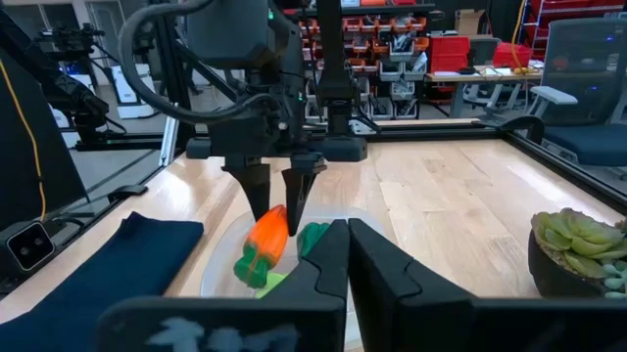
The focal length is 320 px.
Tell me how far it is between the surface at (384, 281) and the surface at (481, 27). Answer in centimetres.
453.9 centimetres

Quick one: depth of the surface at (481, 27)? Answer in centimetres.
372.6 centimetres

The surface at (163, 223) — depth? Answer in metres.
0.409 metres

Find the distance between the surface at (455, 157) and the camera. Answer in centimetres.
60.6 centimetres

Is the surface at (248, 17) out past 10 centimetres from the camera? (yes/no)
Yes

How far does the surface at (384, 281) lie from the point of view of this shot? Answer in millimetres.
64 millimetres

